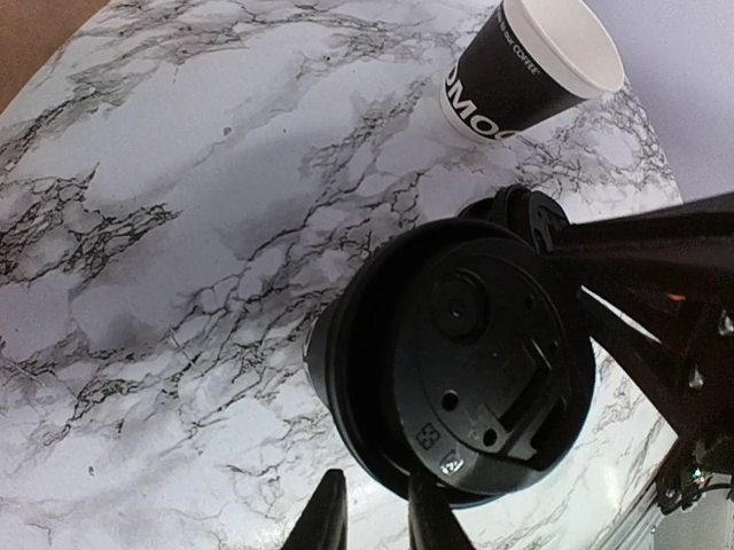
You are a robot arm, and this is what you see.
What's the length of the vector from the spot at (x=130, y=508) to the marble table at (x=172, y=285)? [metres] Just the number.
0.12
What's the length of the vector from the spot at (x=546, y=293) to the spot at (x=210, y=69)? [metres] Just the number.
0.22
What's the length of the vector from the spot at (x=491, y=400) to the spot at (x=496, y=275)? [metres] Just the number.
0.03
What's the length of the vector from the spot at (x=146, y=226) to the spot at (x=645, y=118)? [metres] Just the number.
0.56
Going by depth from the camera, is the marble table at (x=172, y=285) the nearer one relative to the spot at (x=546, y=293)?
no
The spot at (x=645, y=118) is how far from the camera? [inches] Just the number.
16
